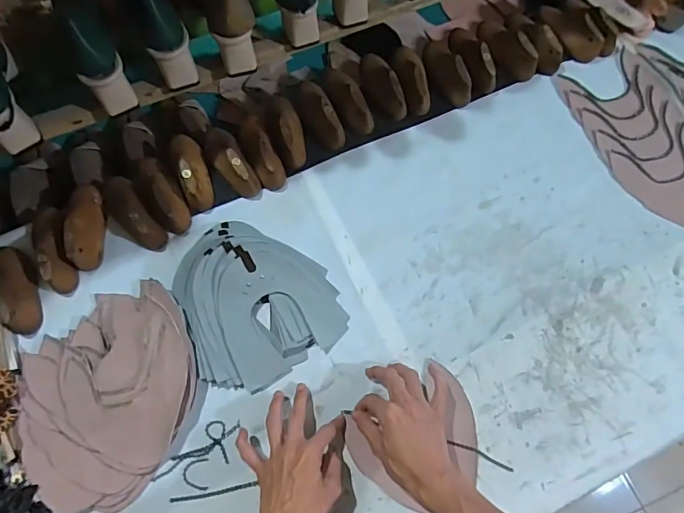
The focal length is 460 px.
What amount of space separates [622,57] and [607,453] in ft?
2.157

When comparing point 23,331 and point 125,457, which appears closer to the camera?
point 125,457

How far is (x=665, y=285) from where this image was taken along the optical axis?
0.664m

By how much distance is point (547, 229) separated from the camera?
70.0 cm

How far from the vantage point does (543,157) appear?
2.413 ft

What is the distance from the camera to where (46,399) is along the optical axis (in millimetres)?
598

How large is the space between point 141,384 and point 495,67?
71.2 cm

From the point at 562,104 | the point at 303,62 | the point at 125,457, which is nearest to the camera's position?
the point at 125,457

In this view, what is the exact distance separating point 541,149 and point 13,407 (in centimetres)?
83.4

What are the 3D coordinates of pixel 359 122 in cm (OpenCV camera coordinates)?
(2.9, -21.4, 73.7)

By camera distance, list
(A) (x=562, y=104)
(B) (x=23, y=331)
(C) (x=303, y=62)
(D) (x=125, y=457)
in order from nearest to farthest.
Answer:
1. (D) (x=125, y=457)
2. (B) (x=23, y=331)
3. (A) (x=562, y=104)
4. (C) (x=303, y=62)

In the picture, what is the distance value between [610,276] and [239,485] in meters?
0.589

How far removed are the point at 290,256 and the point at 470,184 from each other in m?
0.316

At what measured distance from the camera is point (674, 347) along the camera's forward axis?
63.1 cm

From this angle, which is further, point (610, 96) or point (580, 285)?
point (610, 96)

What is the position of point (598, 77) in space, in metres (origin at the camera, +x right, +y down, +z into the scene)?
(0.442, -0.308, 0.791)

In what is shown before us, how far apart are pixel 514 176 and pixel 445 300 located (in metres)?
0.237

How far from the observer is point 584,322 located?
2.117ft

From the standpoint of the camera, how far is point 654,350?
2.075 ft

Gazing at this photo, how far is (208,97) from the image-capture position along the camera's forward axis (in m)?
0.959

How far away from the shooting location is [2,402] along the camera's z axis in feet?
1.915

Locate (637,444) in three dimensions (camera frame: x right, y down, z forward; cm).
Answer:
(37.7, 24.0, 58.4)

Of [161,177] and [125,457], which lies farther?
[161,177]
